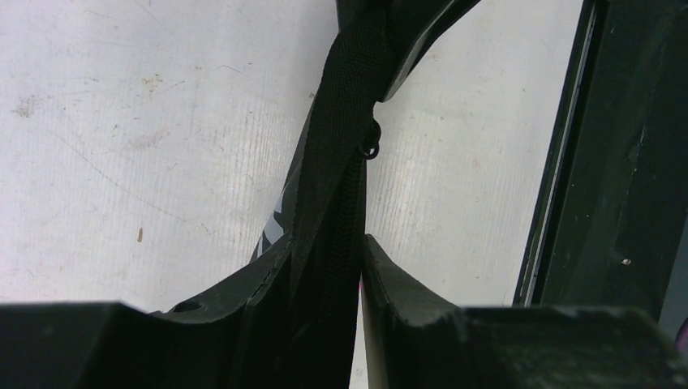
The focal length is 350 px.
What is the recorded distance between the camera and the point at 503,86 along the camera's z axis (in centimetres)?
31.1

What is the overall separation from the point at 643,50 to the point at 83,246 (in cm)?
52.4

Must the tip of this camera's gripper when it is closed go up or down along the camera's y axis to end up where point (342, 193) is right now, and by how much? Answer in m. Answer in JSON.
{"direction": "up", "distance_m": 0.019}

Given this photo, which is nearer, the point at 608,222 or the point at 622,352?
the point at 622,352

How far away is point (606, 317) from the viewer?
0.03 m

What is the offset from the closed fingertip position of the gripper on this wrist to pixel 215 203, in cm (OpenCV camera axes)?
(-10.2, -1.3, 14.7)

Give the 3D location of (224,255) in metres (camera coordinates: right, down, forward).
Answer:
(-0.102, 0.049, 0.303)

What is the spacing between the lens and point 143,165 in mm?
286

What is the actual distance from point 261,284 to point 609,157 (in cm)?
37.1

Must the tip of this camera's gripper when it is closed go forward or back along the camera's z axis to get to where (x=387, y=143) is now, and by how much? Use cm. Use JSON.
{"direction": "forward", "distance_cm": 15.6}

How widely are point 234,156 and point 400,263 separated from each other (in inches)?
6.85

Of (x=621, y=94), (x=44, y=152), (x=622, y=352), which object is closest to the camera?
(x=622, y=352)

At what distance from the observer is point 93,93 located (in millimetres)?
275

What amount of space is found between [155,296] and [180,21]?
229 millimetres

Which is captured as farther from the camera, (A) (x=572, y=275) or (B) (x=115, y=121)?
(A) (x=572, y=275)

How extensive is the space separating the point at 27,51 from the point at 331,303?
1.049 feet

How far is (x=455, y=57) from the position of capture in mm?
302

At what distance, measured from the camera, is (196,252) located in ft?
0.98

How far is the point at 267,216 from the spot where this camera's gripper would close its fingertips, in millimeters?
165

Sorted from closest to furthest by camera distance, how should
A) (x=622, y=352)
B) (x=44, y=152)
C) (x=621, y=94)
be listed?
1. (x=622, y=352)
2. (x=44, y=152)
3. (x=621, y=94)

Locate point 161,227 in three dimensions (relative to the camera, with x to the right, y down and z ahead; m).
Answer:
(-0.153, 0.024, 0.294)

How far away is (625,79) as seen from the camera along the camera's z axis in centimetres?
32.2

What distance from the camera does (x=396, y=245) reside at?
0.32 metres

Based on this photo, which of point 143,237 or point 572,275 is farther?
point 572,275

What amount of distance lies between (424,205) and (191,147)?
20.6cm

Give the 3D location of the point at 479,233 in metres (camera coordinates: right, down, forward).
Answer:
(0.128, 0.032, 0.327)

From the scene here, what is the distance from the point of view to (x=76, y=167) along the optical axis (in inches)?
11.05
